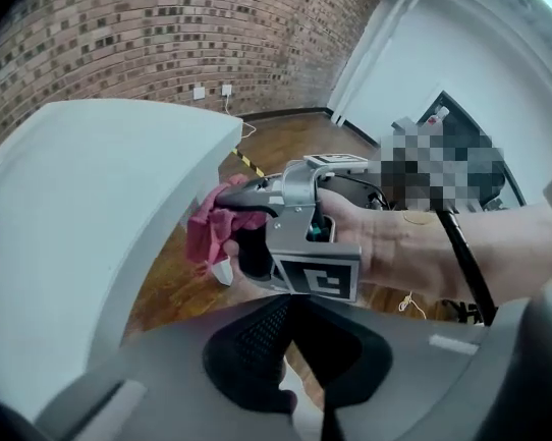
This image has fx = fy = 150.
[request] Is distance camera to the cloth at pixel (213, 231) smaller than 10 cm? (yes/no)
[reply] No
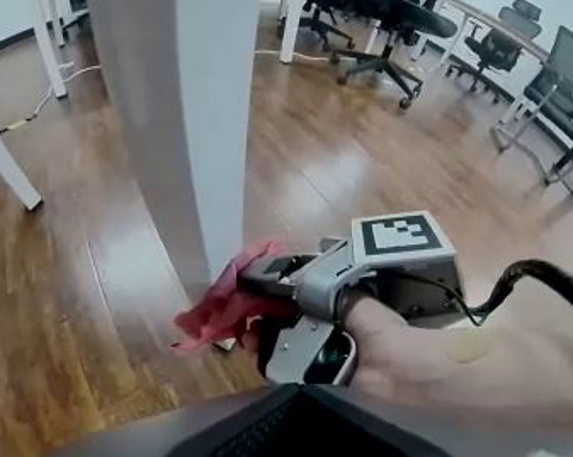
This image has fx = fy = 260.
[request] Is distance camera to the cloth at pixel (218, 315) smaller than 40 cm? (yes/no)
[reply] Yes
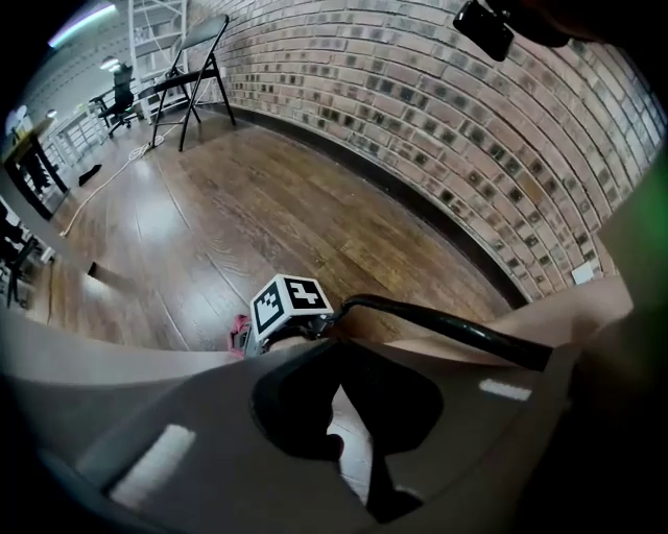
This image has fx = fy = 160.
[request] Is distance camera to the cloth at pixel (240, 334) smaller than 30 cm? (yes/no)
[reply] Yes
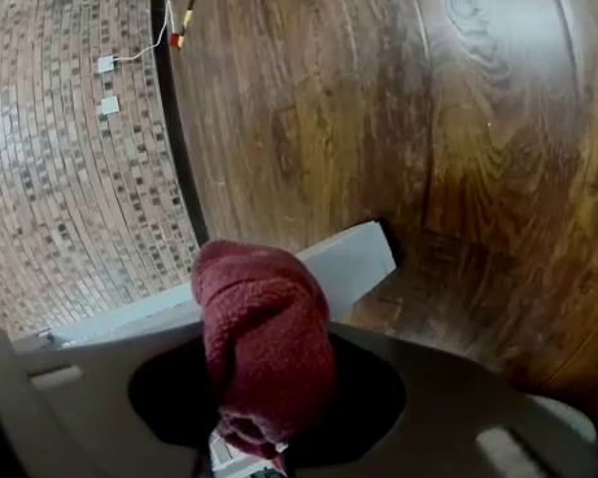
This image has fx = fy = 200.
[request] Is distance camera to the surface at (428, 108) smaller than 5 cm? (yes/no)
[reply] No
